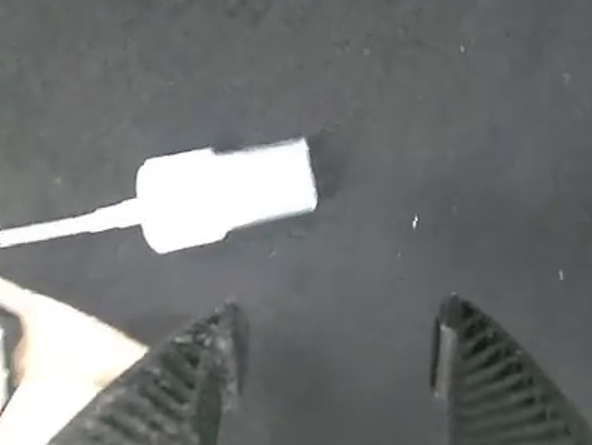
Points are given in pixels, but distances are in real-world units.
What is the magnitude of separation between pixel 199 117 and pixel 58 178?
0.139ft

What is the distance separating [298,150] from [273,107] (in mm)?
15

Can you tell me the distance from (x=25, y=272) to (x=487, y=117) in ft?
0.444

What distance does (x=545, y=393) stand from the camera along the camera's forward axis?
0.328 feet

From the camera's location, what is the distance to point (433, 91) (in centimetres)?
17.4

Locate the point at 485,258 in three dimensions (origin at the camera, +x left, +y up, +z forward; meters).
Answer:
(-0.054, -0.010, 0.193)

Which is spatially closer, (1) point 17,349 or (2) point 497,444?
(2) point 497,444

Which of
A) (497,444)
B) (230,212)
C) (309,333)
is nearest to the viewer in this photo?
(497,444)

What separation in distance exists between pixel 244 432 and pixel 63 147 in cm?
10.5

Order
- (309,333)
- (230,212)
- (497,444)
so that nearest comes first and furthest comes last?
(497,444), (230,212), (309,333)

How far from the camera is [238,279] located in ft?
0.640

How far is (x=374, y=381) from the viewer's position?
20.9 centimetres

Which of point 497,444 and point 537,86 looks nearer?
point 497,444

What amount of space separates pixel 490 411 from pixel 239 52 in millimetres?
109

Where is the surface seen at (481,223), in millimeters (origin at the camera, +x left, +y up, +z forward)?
(-52, 0, 188)

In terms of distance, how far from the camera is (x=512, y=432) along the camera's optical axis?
0.308 feet

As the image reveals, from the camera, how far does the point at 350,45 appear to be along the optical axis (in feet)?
0.557

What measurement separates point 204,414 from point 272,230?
0.287 ft

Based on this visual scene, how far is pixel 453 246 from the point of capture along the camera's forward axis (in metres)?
0.191

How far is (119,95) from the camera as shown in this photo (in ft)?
0.573

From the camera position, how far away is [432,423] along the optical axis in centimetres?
21.5

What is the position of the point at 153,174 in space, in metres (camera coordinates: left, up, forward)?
(0.035, 0.012, 0.166)

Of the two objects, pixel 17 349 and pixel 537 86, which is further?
pixel 17 349
